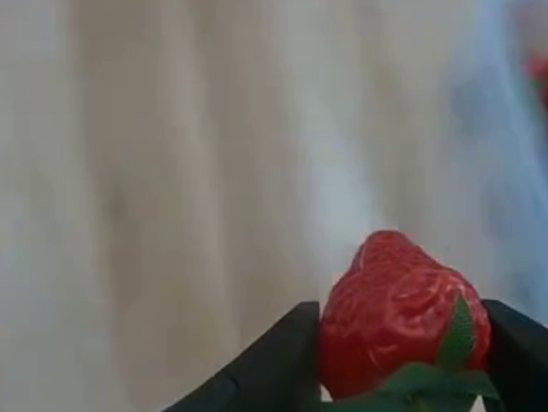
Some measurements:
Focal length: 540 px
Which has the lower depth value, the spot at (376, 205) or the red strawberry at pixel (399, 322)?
red strawberry at pixel (399, 322)
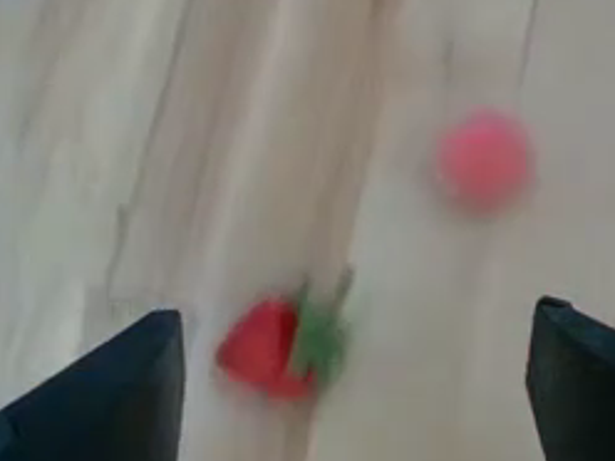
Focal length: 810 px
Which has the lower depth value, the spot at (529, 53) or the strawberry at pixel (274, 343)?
strawberry at pixel (274, 343)
